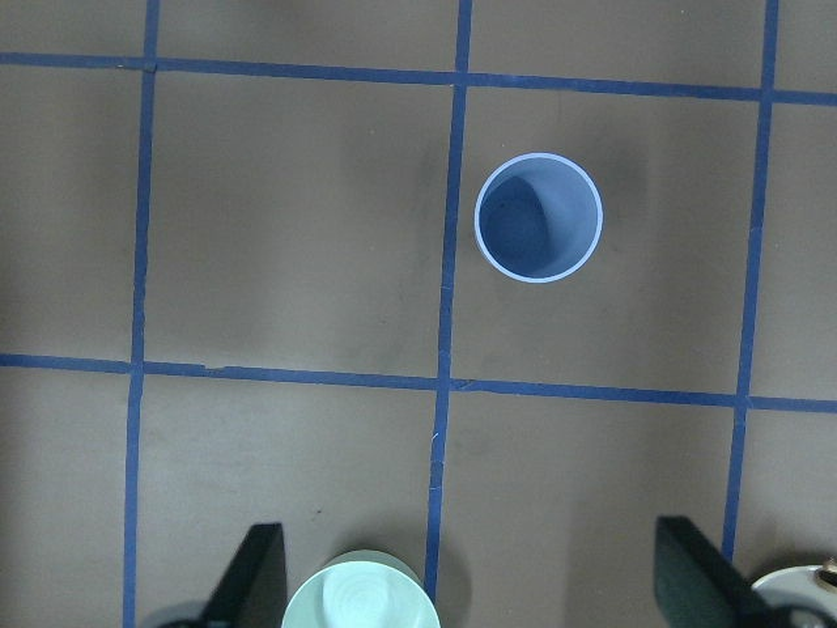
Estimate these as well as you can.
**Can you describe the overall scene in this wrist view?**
A round blue container stands open on a grey-brown surface marked with a grid of blue lines. A pale green round item and part of a whitish one are cut off along the bottom edge. Dark gripper fingers show at the bottom left and bottom right.

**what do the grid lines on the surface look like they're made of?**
They look like strips of blue tape.

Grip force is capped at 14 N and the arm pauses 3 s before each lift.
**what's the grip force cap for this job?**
14 N

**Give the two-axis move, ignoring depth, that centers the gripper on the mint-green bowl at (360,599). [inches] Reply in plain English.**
Translate 2.5 inches to the left and 8.1 inches down.

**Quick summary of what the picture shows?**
It's a view from above of a few round containers on a taped-off surface, with dark gripper fingers in frame.

